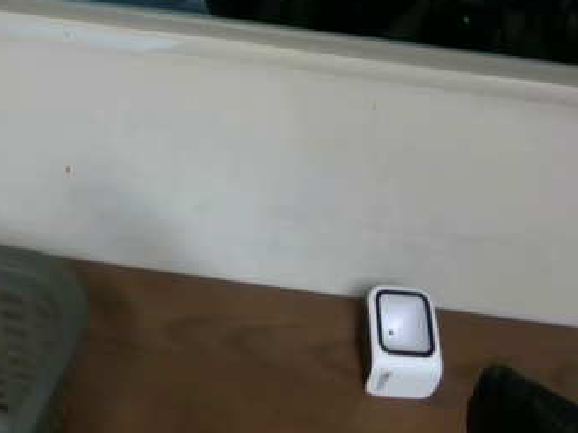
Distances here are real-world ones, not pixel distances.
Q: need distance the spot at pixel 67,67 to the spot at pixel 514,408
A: I'd say 24.1 in.
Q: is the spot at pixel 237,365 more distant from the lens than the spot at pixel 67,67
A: yes
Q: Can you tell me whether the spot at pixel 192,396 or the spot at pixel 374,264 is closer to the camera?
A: Should be the spot at pixel 192,396.
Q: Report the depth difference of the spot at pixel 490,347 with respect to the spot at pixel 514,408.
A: Around 29.7 in deeper.
